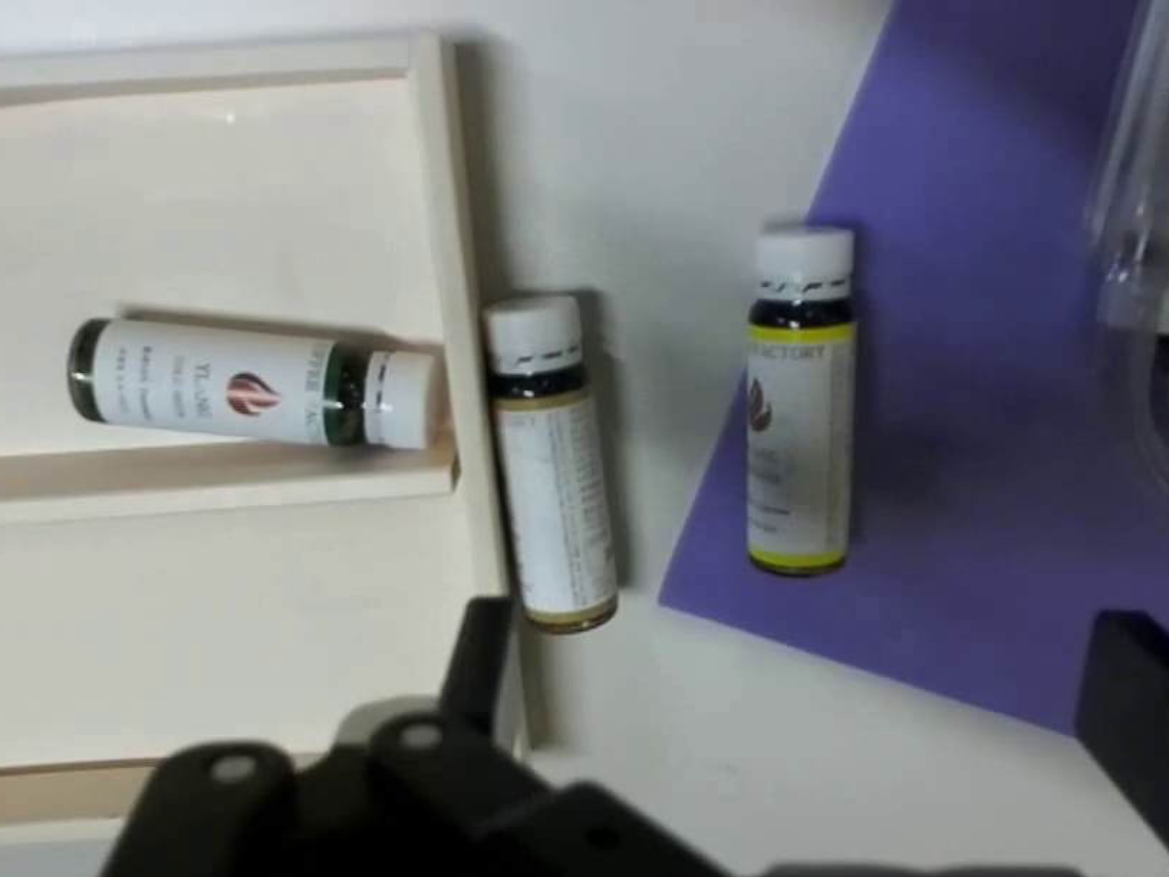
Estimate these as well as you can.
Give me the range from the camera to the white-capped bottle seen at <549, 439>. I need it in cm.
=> 23.6 centimetres
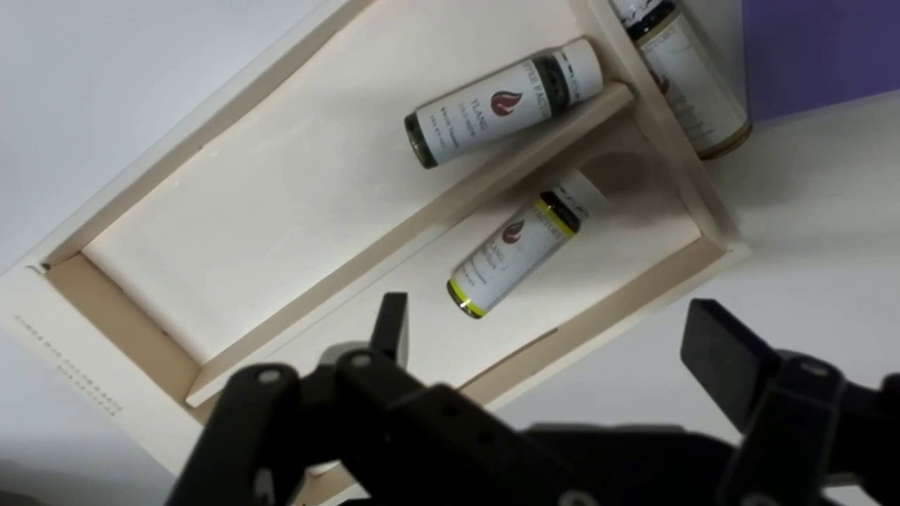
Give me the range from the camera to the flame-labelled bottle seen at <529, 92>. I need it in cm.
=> 19.5 centimetres
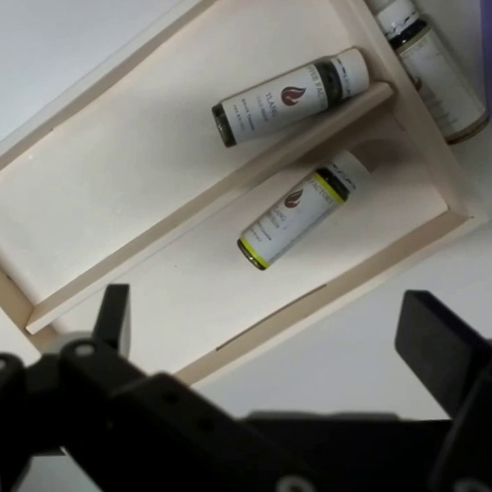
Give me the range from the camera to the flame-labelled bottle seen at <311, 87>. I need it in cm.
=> 24.7 centimetres
